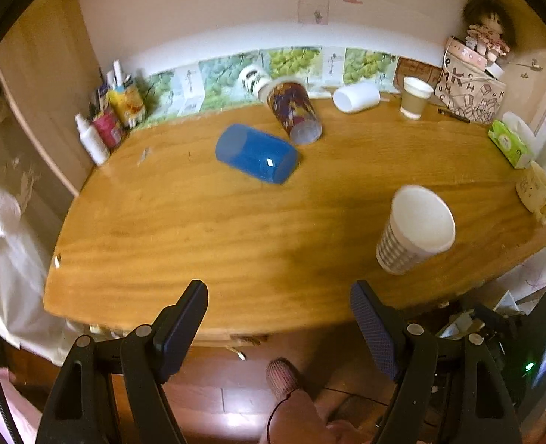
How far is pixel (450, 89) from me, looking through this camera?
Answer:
Approx. 42.0cm
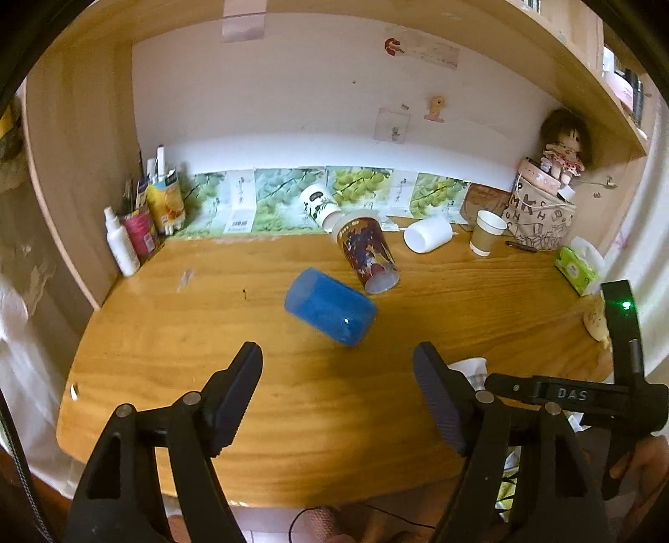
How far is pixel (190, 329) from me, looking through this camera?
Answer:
Approx. 31.0cm
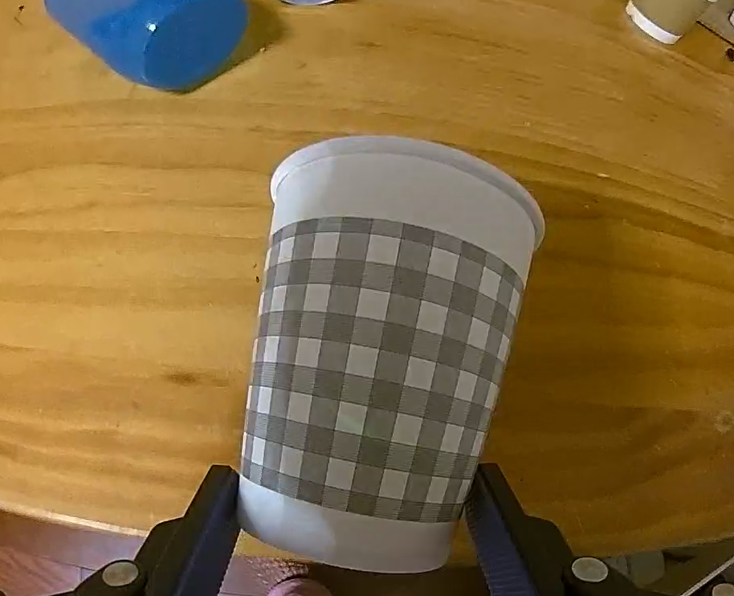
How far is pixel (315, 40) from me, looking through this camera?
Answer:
Approx. 24.2cm
